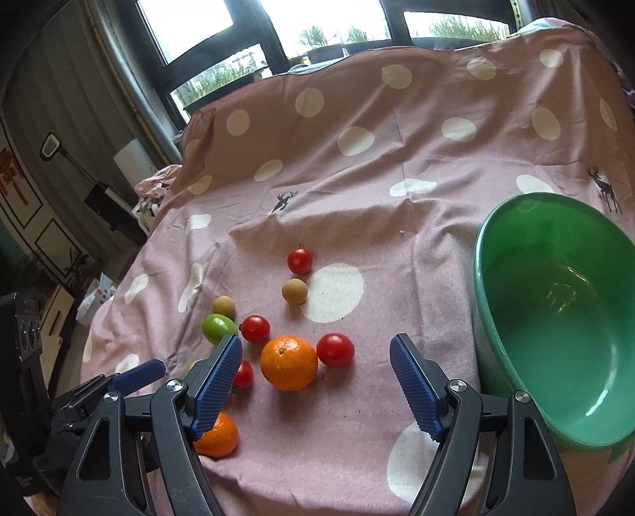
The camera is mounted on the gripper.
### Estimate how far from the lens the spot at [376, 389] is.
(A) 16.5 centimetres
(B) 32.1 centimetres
A

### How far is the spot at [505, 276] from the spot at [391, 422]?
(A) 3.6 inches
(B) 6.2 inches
B

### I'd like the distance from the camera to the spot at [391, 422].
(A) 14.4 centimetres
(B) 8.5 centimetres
A

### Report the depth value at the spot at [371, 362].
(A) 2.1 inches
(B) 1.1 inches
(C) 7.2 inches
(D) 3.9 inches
C

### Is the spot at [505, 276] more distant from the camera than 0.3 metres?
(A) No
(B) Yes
A

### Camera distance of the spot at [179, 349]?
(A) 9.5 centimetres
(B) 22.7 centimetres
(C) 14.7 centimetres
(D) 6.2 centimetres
B

